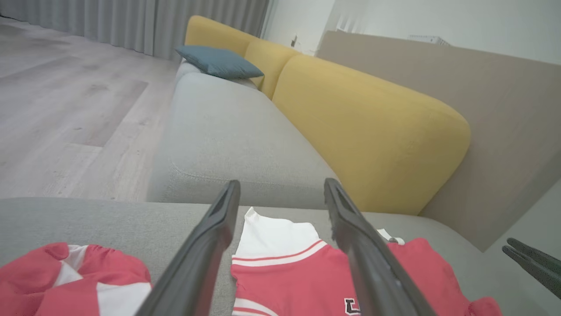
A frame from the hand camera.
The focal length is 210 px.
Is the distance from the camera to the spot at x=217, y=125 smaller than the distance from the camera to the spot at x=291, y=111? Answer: yes
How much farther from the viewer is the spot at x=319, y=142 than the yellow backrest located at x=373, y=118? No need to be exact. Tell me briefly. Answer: Around 9in deeper.
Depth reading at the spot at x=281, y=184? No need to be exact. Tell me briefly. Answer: Roughly 23in.
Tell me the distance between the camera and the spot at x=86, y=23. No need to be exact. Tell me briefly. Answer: 98in or so.
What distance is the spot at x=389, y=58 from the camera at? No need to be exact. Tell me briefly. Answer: Estimated at 42in.
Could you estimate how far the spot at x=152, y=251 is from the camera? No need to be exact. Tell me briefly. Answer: Estimated at 10in.
